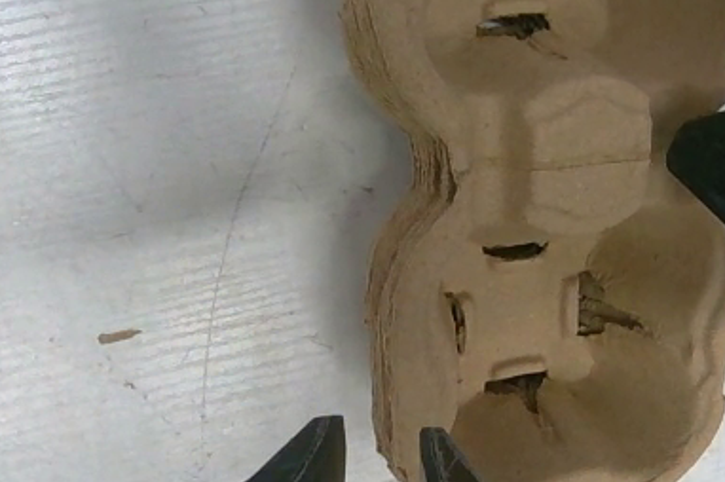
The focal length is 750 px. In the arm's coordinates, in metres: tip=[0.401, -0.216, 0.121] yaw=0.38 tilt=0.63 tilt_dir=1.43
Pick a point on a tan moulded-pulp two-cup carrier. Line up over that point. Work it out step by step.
Tan moulded-pulp two-cup carrier: at (541, 33)
Going straight down, the gripper lands at: (281, 301)
Error right in the picture ≈ 0.069 m
Error up in the picture ≈ 0.080 m
Picture right, in the arm's axes = (cos(yaw), sin(yaw)) = (cos(0.38), sin(0.38)) = (0.929, 0.371)
Picture up, in the arm's axes = (-sin(yaw), cos(yaw)) = (-0.371, 0.929)
Move = error right × picture right + error up × picture up = 0.069 × (0.929, 0.371) + 0.080 × (-0.371, 0.929) = (0.034, 0.100) m
Target = tip + move = (0.401, -0.216) + (0.034, 0.100) = (0.435, -0.116) m
Length of the move = √(0.034² + 0.100²) = 0.106 m
Lined up before moving (within 0.02 m)? 0.106 ≥ 0.02, so no
